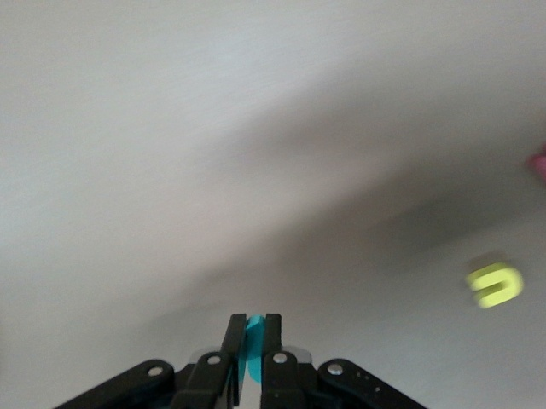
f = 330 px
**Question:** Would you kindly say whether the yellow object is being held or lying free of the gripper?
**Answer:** The yellow object is lying free on the pale surface, away from the gripper.

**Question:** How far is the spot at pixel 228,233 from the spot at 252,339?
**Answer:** 7.5 centimetres.

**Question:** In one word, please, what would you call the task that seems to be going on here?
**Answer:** Grasping

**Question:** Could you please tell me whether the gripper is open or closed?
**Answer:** Closed, or nearly so

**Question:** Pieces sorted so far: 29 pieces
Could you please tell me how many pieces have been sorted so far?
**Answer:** 29 pieces

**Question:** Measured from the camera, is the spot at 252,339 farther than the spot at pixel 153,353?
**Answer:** No.

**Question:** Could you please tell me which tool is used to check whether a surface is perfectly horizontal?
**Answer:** A spirit level

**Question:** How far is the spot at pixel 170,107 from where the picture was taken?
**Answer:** 18.4 centimetres.

